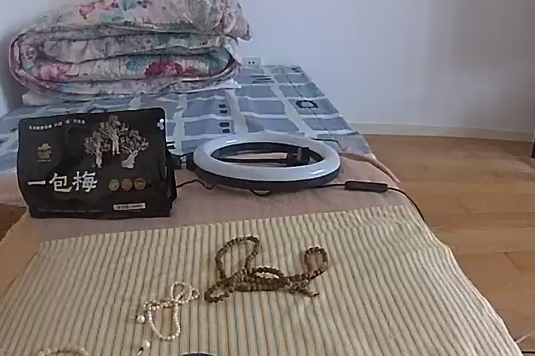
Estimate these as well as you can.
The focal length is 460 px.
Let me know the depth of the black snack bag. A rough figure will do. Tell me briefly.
Estimated at 63 cm.

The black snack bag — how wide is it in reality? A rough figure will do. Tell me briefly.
The black snack bag: about 15 cm.

